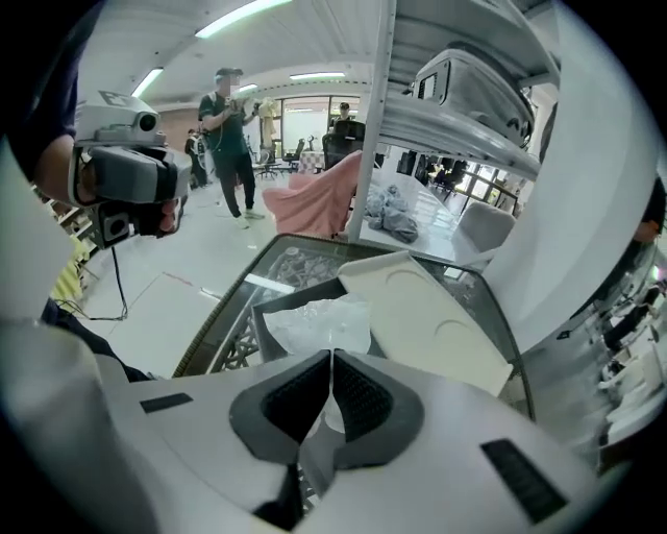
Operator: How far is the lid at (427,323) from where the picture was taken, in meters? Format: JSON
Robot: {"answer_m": 0.176}
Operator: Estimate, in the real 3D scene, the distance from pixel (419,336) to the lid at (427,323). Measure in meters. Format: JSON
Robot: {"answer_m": 0.024}
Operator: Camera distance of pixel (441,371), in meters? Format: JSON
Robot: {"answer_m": 0.131}
